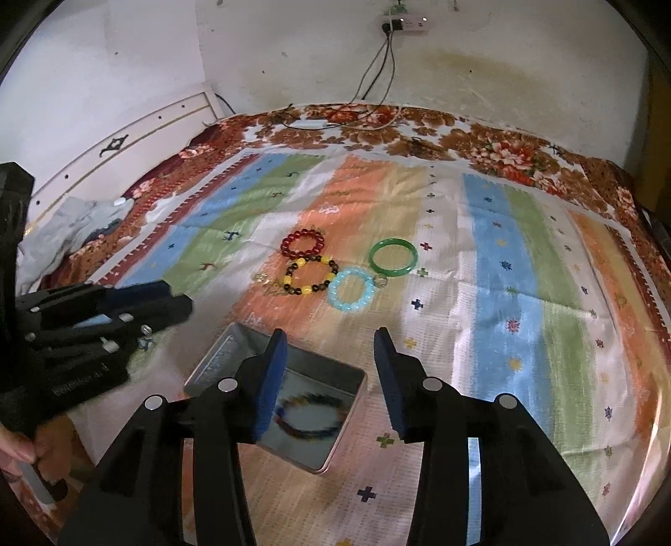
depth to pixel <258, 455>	7.8in
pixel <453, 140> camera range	27.8in
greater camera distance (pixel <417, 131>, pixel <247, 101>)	pixel <247, 101>
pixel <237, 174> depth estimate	25.8in
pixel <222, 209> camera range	20.6in
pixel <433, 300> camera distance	12.8in
